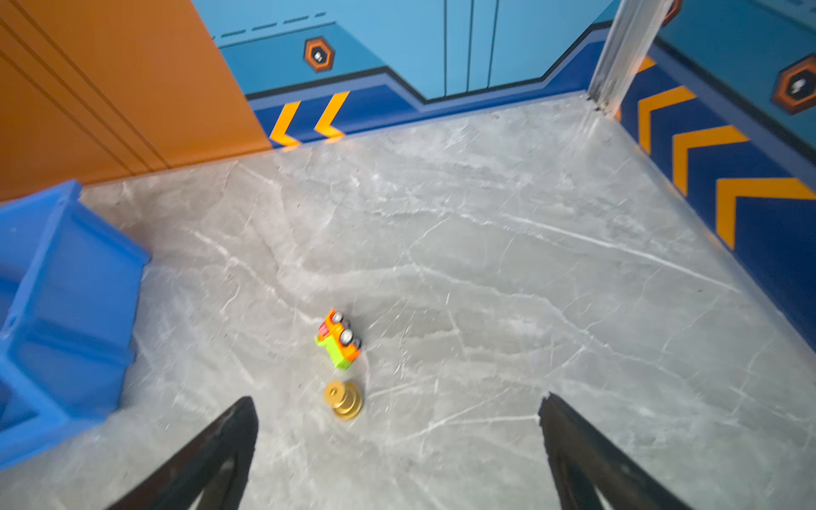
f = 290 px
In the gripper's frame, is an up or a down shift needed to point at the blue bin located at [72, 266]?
down
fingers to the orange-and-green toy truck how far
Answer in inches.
7.7
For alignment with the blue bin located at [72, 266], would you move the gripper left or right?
left
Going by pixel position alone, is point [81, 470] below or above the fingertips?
below
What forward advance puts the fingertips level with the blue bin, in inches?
7.7
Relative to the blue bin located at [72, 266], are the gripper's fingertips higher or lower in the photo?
lower
